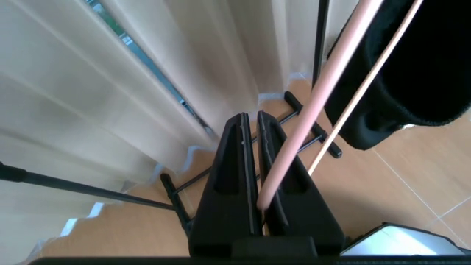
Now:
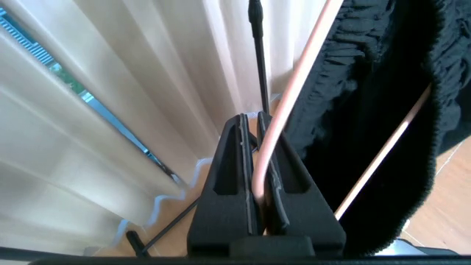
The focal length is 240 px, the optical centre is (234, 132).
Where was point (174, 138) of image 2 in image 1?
[212, 92]
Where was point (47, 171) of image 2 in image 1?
[92, 113]
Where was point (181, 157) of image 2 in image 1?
[218, 112]
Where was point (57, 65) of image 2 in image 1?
[98, 5]
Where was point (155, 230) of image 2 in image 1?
[186, 176]
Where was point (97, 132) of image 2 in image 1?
[138, 79]
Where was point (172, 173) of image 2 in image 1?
[206, 125]
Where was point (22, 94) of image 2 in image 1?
[68, 35]
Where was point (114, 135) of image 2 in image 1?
[154, 85]
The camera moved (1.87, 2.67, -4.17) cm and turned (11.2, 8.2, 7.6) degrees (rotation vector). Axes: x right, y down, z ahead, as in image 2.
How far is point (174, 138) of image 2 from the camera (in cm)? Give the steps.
Same point in image 1: (212, 92)
Lens distortion: small
Corrected for the turn = (212, 92) rotated by (-11.2, -8.2, -7.6) degrees = (175, 144)
Parallax in y = 144 - 138 = 6 px, too small to triangulate
Estimated depth ≈ 103.0 cm
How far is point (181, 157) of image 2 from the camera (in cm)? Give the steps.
Same point in image 1: (218, 112)
Lens distortion: small
Corrected for the turn = (218, 112) rotated by (-11.2, -8.2, -7.6) degrees = (183, 164)
Parallax in y = 164 - 157 = 7 px, too small to triangulate
Estimated depth ≈ 111.4 cm
